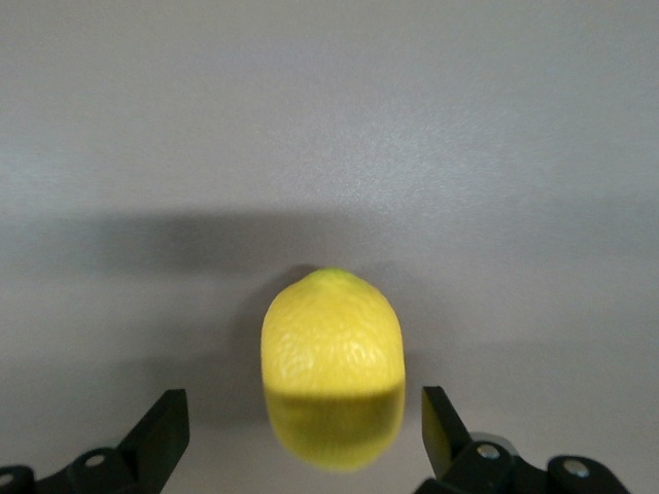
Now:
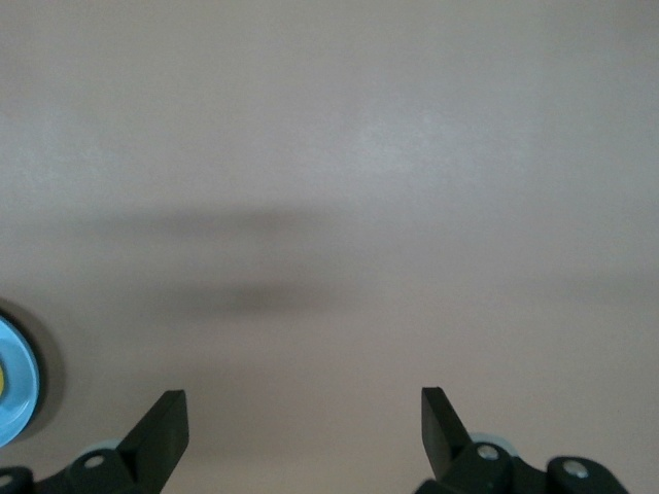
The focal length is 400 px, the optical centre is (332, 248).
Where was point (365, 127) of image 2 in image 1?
[398, 29]
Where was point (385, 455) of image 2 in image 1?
out of view
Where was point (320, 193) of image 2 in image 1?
[291, 195]
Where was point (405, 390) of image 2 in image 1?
out of view
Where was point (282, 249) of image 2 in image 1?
[201, 330]
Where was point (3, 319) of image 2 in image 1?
out of view
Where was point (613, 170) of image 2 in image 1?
out of view
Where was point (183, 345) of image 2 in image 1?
out of view
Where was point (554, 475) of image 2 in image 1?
on the gripper
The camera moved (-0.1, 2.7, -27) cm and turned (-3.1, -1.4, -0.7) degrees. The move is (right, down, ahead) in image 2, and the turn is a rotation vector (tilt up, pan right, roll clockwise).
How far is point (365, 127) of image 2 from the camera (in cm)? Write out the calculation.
Match in image 1: (398, 29)
Lens distortion: small
Without the rotation = (398, 29) rotated by (3.1, 1.4, 0.7) degrees = (413, 0)
Shift in y = 0 − 127 = -127 px
Pixels from centre = 0 − 248 = -248 px
Depth = (focal length × move down − pixels from centre × move ahead) ÷ shift = (400 × 2.7 − (-248) × (-27)) ÷ (-127) = (1080 − 6696) ÷ (-127) = -5616 ÷ (-127) = 44.2 cm
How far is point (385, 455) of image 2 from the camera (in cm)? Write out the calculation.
Match in image 1: out of view, so can't triangulate
Estimated depth ≈ 50.9 cm
